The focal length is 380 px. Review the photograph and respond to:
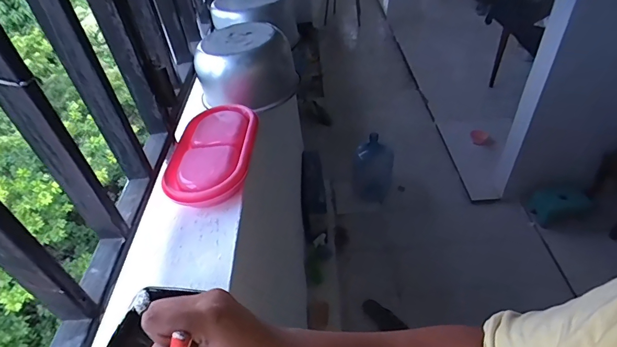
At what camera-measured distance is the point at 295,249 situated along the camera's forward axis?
1.960 metres

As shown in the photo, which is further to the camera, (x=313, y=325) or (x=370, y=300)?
(x=370, y=300)

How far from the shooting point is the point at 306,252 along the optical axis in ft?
6.549

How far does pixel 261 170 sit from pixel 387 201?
1031 millimetres

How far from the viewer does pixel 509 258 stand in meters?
2.306

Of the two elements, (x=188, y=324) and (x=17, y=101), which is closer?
(x=188, y=324)

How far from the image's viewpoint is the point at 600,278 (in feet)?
6.747

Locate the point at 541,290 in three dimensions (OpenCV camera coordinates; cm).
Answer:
(131.9, 66.2, 214.7)

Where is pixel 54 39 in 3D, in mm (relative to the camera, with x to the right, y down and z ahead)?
(-299, -157, 445)

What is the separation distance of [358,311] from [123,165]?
66.25 inches

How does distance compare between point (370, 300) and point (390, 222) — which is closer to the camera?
point (370, 300)

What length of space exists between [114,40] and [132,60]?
0.037 metres

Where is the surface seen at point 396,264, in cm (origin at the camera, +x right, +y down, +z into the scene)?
(53.4, 55.0, 229.9)

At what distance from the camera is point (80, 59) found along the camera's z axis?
0.464 meters

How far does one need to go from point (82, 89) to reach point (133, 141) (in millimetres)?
97

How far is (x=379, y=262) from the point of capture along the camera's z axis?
228.7cm

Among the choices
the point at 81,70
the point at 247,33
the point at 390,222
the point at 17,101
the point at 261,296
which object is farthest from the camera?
the point at 390,222

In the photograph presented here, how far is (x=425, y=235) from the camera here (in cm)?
245.4

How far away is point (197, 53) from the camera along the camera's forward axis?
81.3 cm

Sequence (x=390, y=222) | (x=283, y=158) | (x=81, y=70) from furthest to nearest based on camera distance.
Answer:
1. (x=390, y=222)
2. (x=283, y=158)
3. (x=81, y=70)

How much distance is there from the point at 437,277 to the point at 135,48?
214.0 cm

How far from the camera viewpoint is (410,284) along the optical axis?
222.6 cm

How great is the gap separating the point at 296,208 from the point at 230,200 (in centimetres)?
141.6
